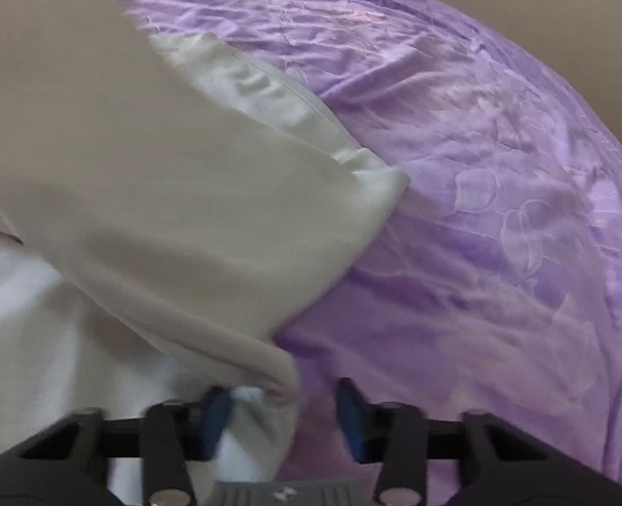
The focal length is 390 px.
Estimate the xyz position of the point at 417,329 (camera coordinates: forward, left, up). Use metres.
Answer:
(0.208, -0.059, -0.041)

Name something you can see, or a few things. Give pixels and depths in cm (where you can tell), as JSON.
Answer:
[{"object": "white garment", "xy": [145, 193]}, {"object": "purple bedspread", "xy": [500, 203], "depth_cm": 29.7}]

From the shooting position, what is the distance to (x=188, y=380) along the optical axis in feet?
0.48

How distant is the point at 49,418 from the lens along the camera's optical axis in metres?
0.12

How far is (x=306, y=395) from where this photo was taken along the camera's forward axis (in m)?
0.17

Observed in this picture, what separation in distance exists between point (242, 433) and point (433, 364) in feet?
0.35

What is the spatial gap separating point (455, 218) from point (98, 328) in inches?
9.49

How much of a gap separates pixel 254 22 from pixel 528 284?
1.297 feet

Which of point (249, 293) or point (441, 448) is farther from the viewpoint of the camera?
point (249, 293)

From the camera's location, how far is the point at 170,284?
0.435 ft

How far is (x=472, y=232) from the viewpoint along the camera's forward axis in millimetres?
268

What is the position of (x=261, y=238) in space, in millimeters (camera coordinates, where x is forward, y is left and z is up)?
(165, 21, 6)

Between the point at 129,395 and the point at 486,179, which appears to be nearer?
the point at 129,395

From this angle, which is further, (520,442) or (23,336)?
(23,336)

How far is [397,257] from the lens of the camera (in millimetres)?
240

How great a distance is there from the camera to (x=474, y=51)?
65.5 centimetres

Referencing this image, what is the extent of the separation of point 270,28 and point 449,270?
0.34 meters

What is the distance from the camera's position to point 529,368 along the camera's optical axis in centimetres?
19.8
